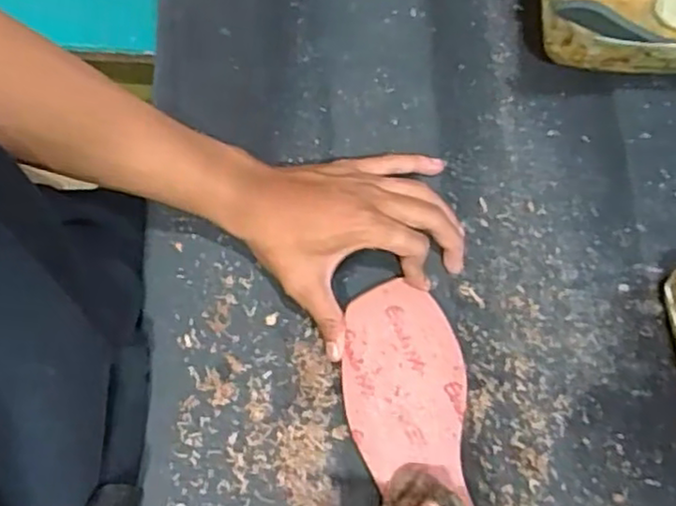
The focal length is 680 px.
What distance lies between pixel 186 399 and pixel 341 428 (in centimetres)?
11.0

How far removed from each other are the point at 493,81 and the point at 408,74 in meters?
0.08

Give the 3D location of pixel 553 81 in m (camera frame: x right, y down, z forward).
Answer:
(0.175, -0.139, 0.552)

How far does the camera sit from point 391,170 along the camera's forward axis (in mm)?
497

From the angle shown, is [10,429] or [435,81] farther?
[435,81]

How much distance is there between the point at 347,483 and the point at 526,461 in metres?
0.13

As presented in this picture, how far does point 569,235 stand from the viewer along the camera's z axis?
0.53 metres

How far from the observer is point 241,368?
48.2 centimetres

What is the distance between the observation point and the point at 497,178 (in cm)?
54.0

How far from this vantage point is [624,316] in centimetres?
50.3

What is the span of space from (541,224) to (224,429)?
28.2 cm

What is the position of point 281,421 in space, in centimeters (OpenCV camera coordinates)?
(-3.9, 11.6, 47.6)

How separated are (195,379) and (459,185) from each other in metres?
0.24

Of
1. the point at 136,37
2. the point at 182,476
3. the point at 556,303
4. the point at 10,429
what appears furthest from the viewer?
the point at 136,37

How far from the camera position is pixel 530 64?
1.836ft

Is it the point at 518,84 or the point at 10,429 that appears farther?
the point at 518,84

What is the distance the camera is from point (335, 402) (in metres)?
0.48

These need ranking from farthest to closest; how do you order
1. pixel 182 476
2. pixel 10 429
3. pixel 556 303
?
pixel 556 303, pixel 182 476, pixel 10 429

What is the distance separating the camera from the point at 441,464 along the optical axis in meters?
0.46

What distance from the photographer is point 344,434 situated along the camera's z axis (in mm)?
477

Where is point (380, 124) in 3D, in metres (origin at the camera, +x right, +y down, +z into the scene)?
(0.032, -0.099, 0.519)

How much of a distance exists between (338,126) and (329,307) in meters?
0.14

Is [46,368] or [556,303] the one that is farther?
[556,303]
